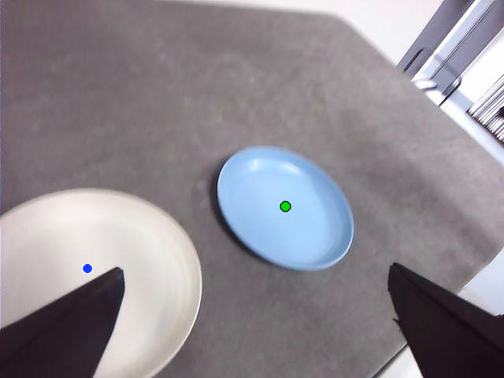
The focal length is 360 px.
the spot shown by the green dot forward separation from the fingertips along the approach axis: 0.360 m
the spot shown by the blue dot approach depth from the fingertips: 0.199 m
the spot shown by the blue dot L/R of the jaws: left
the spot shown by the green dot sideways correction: 0.038 m to the right
